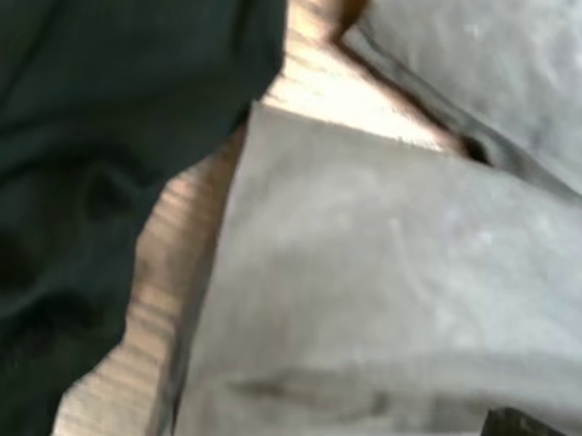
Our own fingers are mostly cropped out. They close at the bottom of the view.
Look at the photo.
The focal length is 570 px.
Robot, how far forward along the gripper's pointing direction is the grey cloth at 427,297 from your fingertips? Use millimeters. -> ~85 millimeters
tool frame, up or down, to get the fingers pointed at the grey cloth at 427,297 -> Down
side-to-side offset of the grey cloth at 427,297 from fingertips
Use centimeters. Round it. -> Right by 7 centimeters
